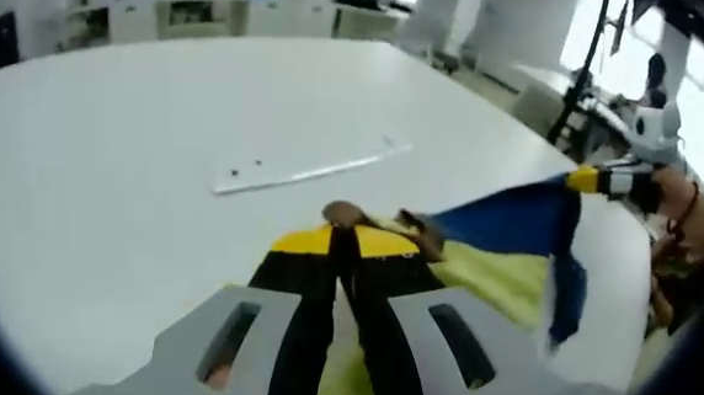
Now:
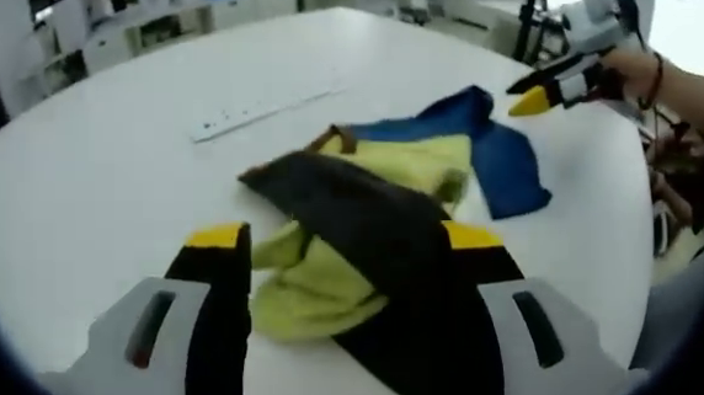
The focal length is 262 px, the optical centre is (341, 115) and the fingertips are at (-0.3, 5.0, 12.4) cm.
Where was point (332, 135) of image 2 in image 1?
[408, 225]
